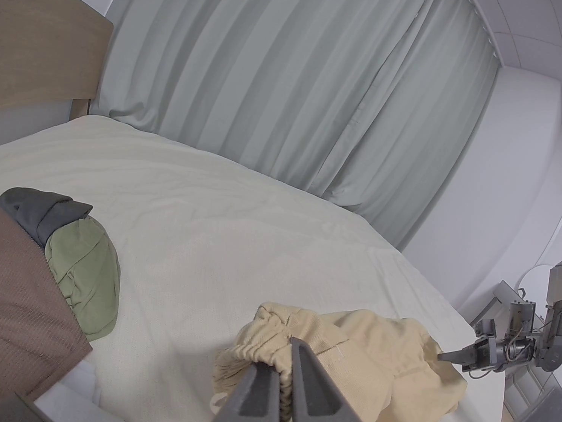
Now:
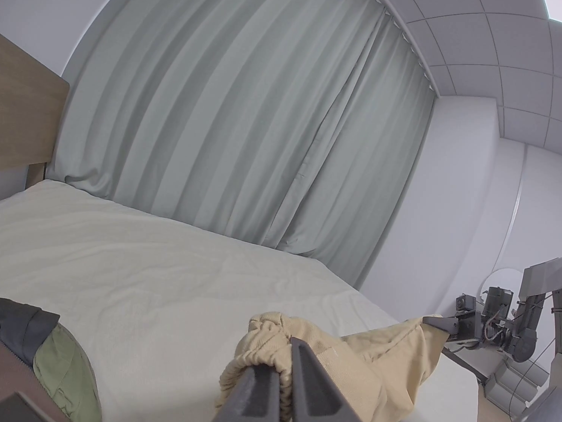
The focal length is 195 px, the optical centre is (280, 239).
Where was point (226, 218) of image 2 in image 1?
[273, 158]
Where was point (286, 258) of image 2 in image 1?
[331, 208]
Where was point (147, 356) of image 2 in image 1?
[184, 259]
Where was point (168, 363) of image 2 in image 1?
[207, 269]
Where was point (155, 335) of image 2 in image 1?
[196, 241]
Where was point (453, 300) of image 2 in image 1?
[493, 285]
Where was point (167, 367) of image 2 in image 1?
[205, 273]
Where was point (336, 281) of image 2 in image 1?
[380, 238]
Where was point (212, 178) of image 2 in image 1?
[261, 115]
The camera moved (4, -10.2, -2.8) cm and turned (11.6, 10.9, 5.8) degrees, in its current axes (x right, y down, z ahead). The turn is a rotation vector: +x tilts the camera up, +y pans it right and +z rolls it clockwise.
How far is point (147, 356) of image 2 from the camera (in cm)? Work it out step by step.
In image 1: (184, 259)
Lens distortion: too large to triangulate
Depth by eye ≈ 26.6 cm
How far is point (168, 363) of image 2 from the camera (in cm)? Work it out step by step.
In image 1: (207, 269)
Lens distortion: too large to triangulate
Depth by eye ≈ 27.8 cm
